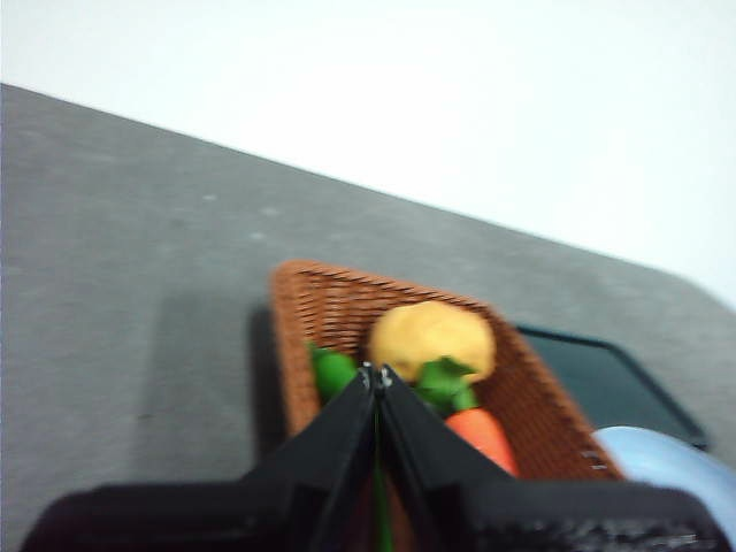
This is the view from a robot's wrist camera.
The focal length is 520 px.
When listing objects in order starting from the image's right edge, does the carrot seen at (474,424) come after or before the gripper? before
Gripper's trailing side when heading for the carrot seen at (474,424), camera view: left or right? left
